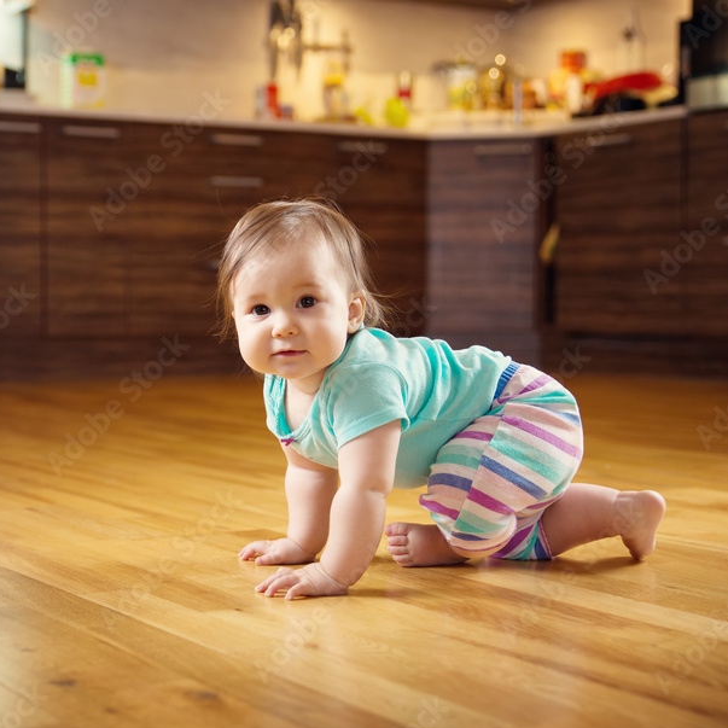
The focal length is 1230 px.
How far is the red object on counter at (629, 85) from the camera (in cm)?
482.8
